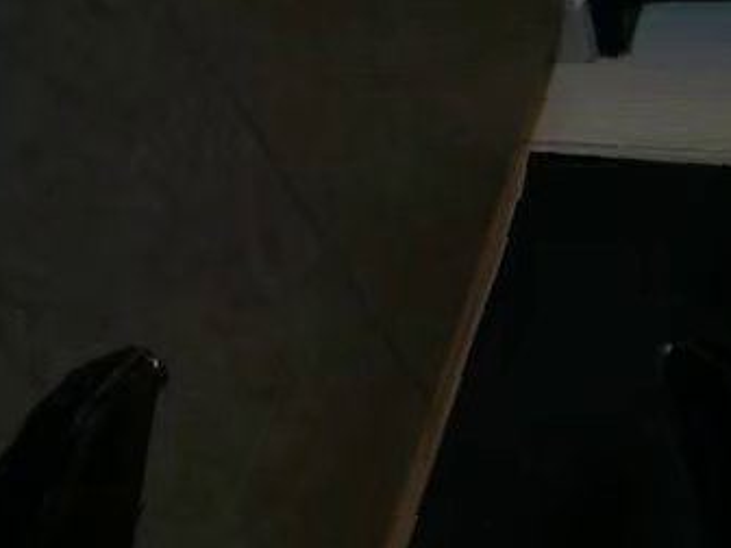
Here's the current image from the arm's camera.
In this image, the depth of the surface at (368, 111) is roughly 61 centimeters.
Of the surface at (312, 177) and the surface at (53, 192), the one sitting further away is the surface at (312, 177).
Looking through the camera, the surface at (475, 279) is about 85 centimeters away.
